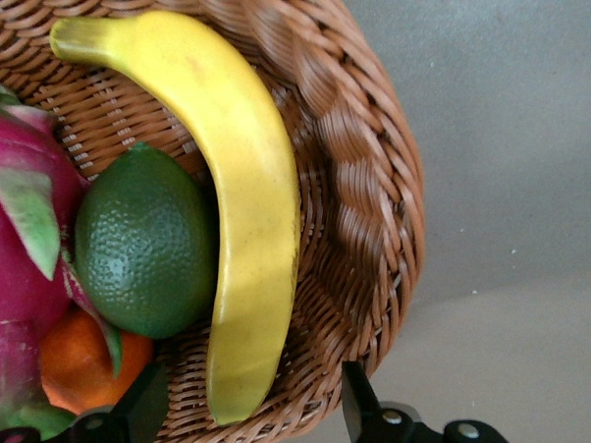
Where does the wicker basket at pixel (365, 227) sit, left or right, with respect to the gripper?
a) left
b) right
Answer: b
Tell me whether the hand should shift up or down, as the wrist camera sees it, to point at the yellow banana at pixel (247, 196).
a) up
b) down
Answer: a
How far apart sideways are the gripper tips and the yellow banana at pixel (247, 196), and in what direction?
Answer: 0.2 centimeters left
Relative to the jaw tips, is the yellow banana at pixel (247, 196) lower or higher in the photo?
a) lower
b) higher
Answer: b
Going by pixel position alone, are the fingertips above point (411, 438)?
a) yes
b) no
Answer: a
